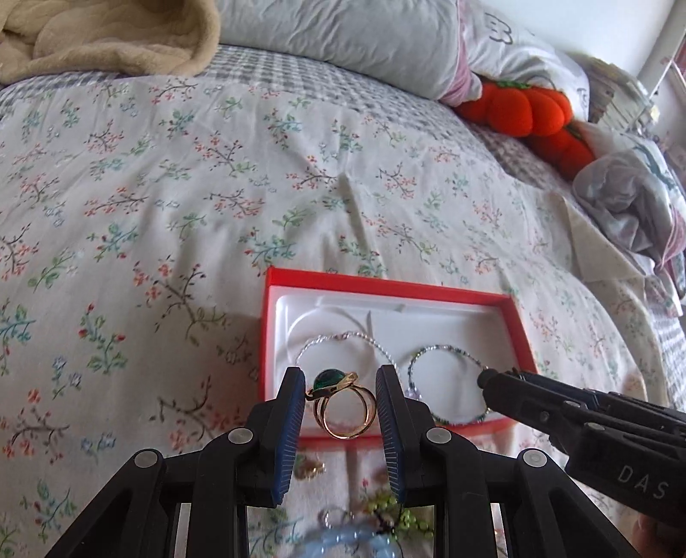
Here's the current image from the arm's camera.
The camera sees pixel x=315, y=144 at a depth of 35.3 cm.
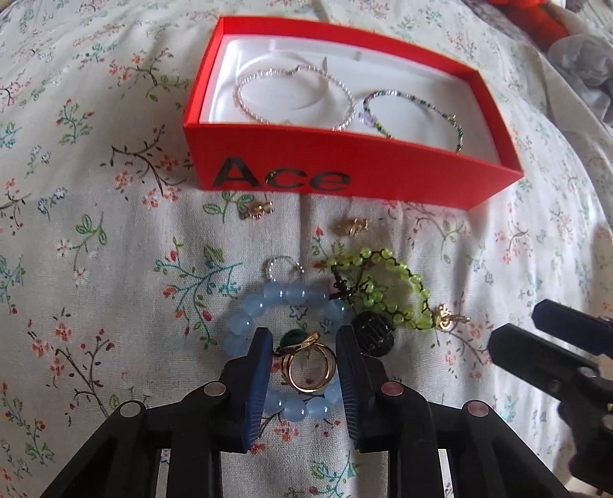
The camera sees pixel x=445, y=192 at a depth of 15.1 cm.
